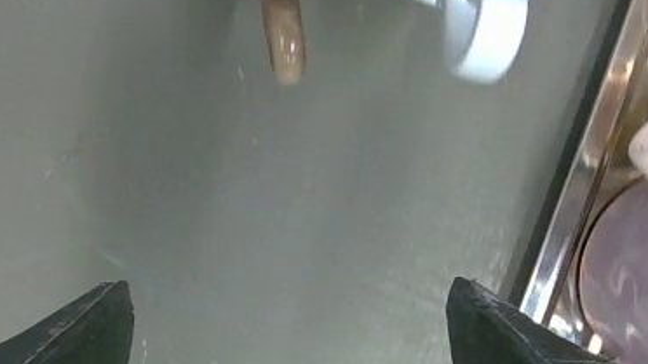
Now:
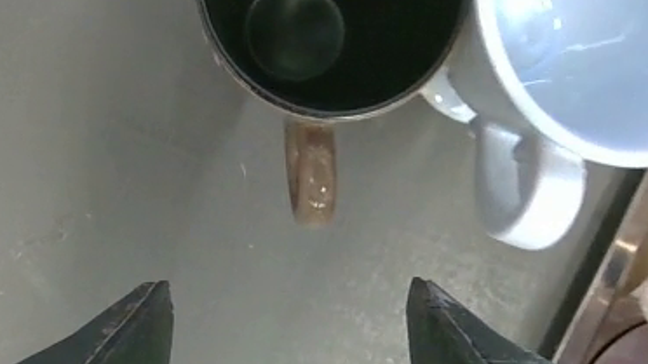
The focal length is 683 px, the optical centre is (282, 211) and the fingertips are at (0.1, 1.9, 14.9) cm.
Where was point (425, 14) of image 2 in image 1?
out of view
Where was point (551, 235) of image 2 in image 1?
[505, 58]
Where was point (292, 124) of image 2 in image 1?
out of view
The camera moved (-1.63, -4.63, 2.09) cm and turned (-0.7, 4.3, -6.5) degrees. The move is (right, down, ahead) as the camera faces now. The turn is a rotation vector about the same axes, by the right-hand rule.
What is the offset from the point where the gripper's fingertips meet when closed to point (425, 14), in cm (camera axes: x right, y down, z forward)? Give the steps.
In image 1: out of view, so can't triangulate
Depth ~ 18.0 cm
Right of the camera = (x - centre x) * depth / focal length = (425 - 282) * 18.0 / 683 = 3.8 cm
Down from the camera = (y - centre y) * depth / focal length = (14 - 211) * 18.0 / 683 = -5.2 cm
Offset = (right, down, depth) - fingertips = (3.8, -5.2, 18.0) - (0.1, 1.9, 14.9) = (3.7, -7.1, 3.1) cm
Between the fingers? no
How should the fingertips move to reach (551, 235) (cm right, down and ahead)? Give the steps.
In image 1: (505, 58)
Lens distortion: small
With the camera's turn undone = (505, 58) rotated by (0.7, -4.3, 6.5) degrees = (466, 76)
Parallax in y = 76 - 235 = -159 px
Pixels from centre = 76 - 211 = -135 px
Depth = (focal length * move down - pixels from centre * move ahead) / parallax = (683 * (-4.63) - (-135) * 2.09) / (-159) = (-3162.29 - (-282.15)) / (-159) = -2880.14 / (-159) = 18.1 cm
Right of the camera = (x - centre x) * depth / focal length = (551 - 282) * 18.1 / 683 = 7.1 cm
Down from the camera = (y - centre y) * depth / focal length = (235 - 211) * 18.1 / 683 = 0.6 cm
Offset = (right, down, depth) - fingertips = (7.1, 0.6, 18.1) - (0.1, 1.9, 14.9) = (7.0, -1.3, 3.2) cm
Between the fingers? no
